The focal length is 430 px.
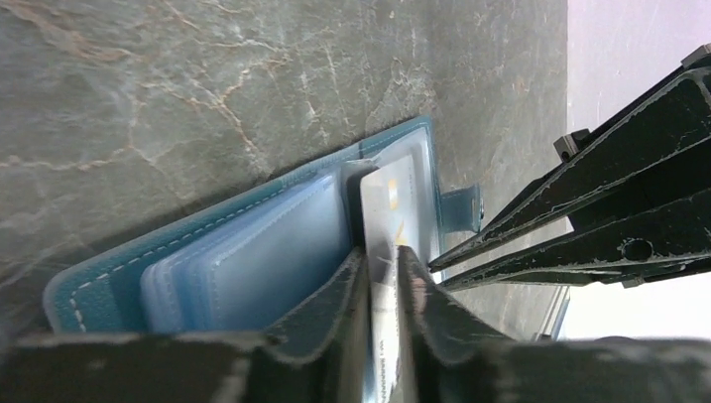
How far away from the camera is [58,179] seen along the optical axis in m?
0.080

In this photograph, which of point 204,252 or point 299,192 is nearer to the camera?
point 204,252

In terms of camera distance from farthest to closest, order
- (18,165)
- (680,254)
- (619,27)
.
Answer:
(619,27) → (680,254) → (18,165)

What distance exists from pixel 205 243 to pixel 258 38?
57 mm

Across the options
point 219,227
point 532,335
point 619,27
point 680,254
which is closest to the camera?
point 219,227

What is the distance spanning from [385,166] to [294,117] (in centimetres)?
3.9

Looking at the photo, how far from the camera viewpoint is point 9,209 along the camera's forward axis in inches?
2.96

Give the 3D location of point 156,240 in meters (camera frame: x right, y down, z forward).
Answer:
(-0.042, 0.008, 0.095)

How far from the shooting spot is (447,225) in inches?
8.05

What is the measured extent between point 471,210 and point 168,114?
0.141 meters

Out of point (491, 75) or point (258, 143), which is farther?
point (491, 75)

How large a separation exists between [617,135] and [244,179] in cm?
12.7

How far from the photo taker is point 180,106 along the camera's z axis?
0.099 metres

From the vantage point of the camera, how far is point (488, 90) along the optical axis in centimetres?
27.8

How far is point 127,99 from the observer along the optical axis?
90 millimetres

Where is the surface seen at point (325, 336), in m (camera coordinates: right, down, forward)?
(-0.005, 0.024, 0.076)

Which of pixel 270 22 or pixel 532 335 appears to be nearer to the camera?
pixel 270 22

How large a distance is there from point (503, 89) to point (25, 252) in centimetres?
29.3

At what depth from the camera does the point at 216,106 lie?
10.7 cm

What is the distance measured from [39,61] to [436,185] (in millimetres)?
158

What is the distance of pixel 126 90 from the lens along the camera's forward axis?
0.089 m

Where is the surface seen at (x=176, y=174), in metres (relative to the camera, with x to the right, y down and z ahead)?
(-0.040, -0.006, 0.099)

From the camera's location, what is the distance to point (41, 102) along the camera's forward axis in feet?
0.255
